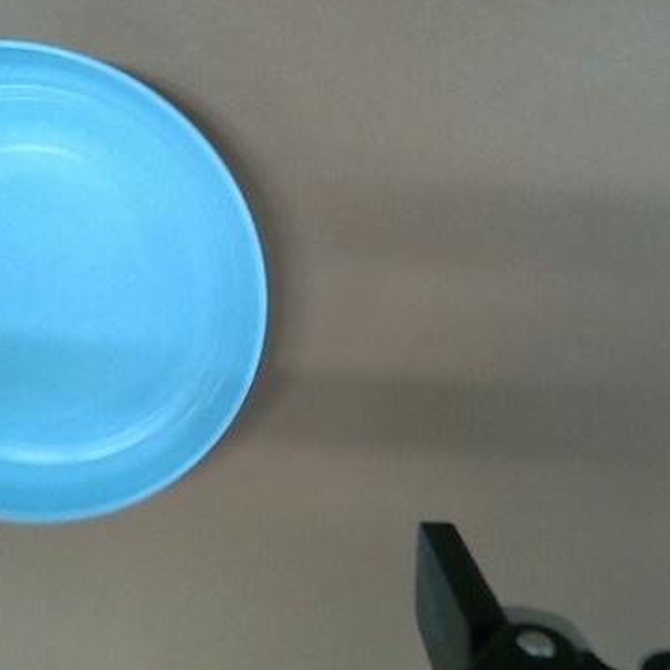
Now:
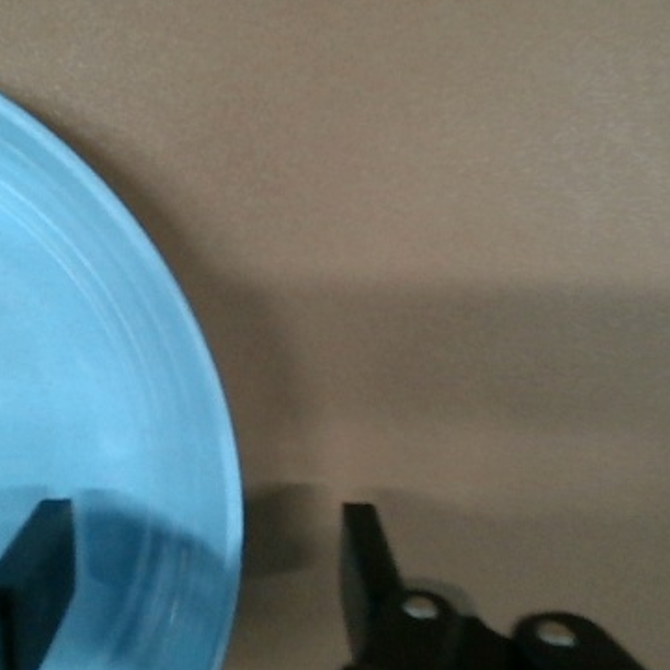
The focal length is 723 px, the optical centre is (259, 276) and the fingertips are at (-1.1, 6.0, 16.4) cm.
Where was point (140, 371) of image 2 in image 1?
[215, 232]
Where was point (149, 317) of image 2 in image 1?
[220, 200]
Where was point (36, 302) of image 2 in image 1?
[158, 190]
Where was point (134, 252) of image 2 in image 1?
[212, 165]
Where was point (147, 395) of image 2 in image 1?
[219, 247]
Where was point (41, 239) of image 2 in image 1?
[161, 156]
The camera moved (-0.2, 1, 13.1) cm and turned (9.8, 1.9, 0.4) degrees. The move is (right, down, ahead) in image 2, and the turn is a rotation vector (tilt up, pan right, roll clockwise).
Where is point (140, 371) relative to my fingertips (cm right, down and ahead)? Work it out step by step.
Same point in image 1: (215, 232)
Lens distortion: small
Corrected for the turn = (215, 232) rotated by (-9.8, -1.9, -0.4) degrees = (191, 356)
Parallax in x = 191 - 140 = 51 px
Pixels from centre = 191 - 259 = -68 px
Depth = (focal length * move right - pixels from centre * move ahead) / parallax = (723 * (-0.2) - (-68) * 13.1) / 51 = (-144.6 - (-890.8)) / 51 = 746.2 / 51 = 14.6 cm
Right of the camera = (x - centre x) * depth / focal length = (140 - 259) * 14.6 / 723 = -2.4 cm
Down from the camera = (y - centre y) * depth / focal length = (371 - 276) * 14.6 / 723 = 1.9 cm
From the fingertips = (right, down, depth) - fingertips = (-2.4, 1.9, 14.6) - (-1.1, 6.0, 16.4) = (-1.3, -4.1, -1.8) cm
Would closing now pinch that exact spot? no
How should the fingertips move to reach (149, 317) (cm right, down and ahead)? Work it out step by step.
Same point in image 1: (220, 200)
Lens distortion: small
Corrected for the turn = (220, 200) rotated by (-9.8, -1.9, -0.4) degrees = (196, 324)
Parallax in x = 196 - 149 = 47 px
Pixels from centre = 196 - 259 = -63 px
Depth = (focal length * move right - pixels from centre * move ahead) / parallax = (723 * (-0.2) - (-63) * 13.1) / 47 = (-144.6 - (-825.3)) / 47 = 680.7 / 47 = 14.5 cm
Right of the camera = (x - centre x) * depth / focal length = (149 - 259) * 14.5 / 723 = -2.2 cm
Down from the camera = (y - centre y) * depth / focal length = (317 - 276) * 14.5 / 723 = 0.8 cm
From the fingertips = (right, down, depth) - fingertips = (-2.2, 0.8, 14.5) - (-1.1, 6.0, 16.4) = (-1.1, -5.2, -1.9) cm
Would closing now pinch that exact spot? no
